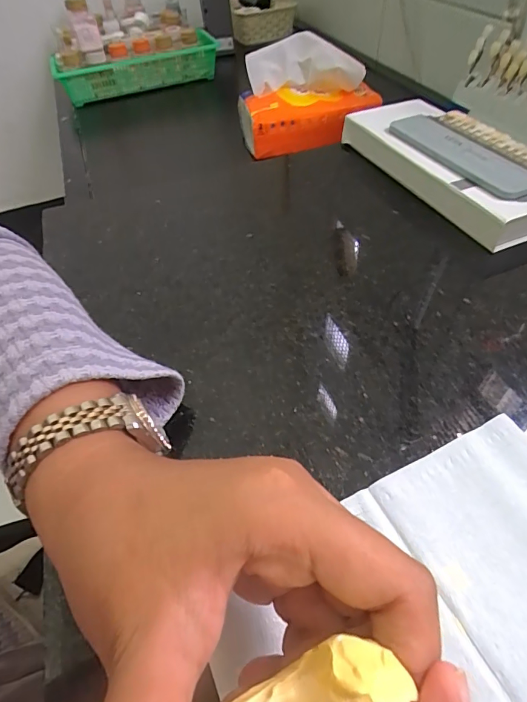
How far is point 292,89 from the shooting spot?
534mm

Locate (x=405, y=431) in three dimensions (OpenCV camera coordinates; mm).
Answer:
(75, 43, 219)

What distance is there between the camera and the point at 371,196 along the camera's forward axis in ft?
1.21

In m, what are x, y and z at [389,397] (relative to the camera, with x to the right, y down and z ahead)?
(0.071, 0.026, 0.235)

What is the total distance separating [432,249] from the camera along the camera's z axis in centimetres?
31.5

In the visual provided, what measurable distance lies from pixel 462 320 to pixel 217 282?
0.17 m

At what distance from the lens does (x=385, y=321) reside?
267mm

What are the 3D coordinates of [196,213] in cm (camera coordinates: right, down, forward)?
(-5.9, -12.1, 36.7)

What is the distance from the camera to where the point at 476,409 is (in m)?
0.23

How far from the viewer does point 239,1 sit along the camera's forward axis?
0.94 metres

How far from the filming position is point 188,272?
31.6 centimetres

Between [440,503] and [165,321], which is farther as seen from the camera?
[165,321]

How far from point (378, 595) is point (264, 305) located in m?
0.21

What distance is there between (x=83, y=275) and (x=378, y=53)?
31.68 inches

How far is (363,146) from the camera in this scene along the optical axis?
0.41 m

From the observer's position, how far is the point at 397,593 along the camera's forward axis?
0.10 m

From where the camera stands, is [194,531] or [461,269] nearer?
[194,531]

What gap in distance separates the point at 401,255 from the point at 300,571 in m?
0.26

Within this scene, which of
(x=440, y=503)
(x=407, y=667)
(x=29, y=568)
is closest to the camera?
(x=407, y=667)

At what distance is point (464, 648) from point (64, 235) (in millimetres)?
375

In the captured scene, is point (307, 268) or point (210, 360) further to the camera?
point (307, 268)

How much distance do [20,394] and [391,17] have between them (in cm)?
91.4

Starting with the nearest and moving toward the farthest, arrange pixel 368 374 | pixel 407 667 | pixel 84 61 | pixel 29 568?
pixel 407 667, pixel 368 374, pixel 29 568, pixel 84 61
